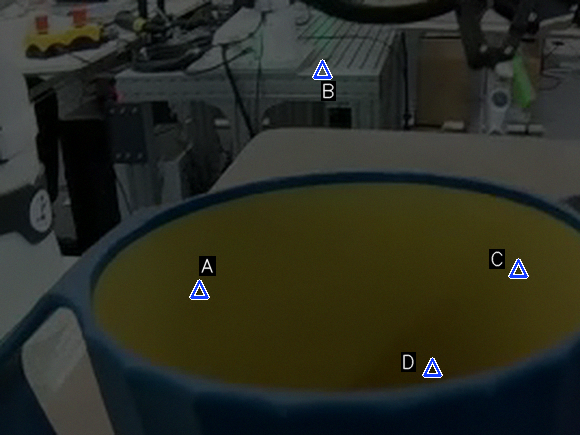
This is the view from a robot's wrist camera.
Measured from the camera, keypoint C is 0.1m away.
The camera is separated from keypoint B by 1.7m.
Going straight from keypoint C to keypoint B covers 1.6m.
